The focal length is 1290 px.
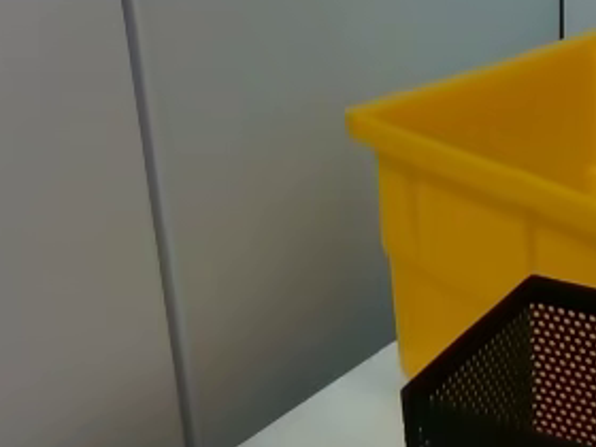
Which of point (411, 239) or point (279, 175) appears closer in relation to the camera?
point (411, 239)

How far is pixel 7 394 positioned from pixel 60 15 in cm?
13.1

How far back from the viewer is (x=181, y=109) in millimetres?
494

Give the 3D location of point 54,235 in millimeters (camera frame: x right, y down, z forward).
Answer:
(-84, 4, 455)

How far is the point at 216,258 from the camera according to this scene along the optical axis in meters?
0.526

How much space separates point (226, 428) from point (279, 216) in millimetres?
93

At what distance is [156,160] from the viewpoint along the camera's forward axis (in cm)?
48.7

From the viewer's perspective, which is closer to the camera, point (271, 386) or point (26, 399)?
point (26, 399)

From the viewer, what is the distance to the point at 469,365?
345 mm

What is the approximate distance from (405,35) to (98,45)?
0.210 metres

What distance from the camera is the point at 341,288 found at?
1.981 ft

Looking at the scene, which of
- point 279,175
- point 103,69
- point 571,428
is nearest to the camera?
point 571,428

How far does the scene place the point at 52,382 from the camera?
46.7cm

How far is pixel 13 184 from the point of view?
43.7 cm

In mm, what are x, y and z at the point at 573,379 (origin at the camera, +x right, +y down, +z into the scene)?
(79, 45, 371)

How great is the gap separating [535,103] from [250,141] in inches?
4.64

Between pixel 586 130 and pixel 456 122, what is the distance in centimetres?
7.7

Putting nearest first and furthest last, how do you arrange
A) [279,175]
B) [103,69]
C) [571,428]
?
[571,428] → [103,69] → [279,175]

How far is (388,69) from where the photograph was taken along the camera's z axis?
0.612 meters

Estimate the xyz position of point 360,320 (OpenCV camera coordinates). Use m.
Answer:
(0.030, 0.047, 0.620)

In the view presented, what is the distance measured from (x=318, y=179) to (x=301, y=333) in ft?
0.229

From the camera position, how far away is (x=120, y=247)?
482 millimetres

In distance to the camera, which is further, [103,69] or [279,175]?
[279,175]
